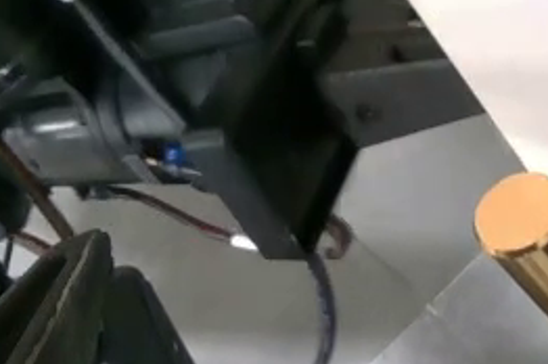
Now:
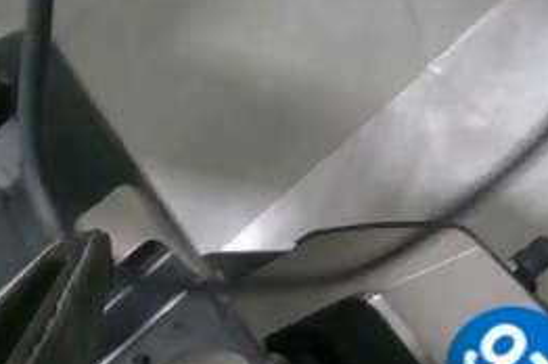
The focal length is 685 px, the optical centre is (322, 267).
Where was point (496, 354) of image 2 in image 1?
out of view
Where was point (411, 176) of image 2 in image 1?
[510, 342]
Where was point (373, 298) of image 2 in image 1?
out of view
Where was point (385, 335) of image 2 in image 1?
out of view
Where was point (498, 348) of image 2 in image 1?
out of view
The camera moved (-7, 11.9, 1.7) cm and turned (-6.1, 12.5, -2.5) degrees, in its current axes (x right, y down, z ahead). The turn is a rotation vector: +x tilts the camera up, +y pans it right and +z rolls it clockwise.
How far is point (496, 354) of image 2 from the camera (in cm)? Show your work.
Match in image 1: out of view, so can't triangulate
Depth ~ 55.6 cm
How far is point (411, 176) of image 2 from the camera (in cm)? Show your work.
Match in image 1: (510, 342)
Lens distortion: small
Without the rotation = (510, 342) rotated by (6.1, -12.5, 2.5) degrees = (354, 272)
Shift in y = 272 - 176 = 96 px
Pixels from centre = 272 - 267 = 5 px
Depth = (focal length * move down - pixels from centre * move ahead) / shift = (685 * 11.9 - 5 * 1.7) / 96 = (8151.5 - 8.5) / 96 = 8143 / 96 = 84.8 cm
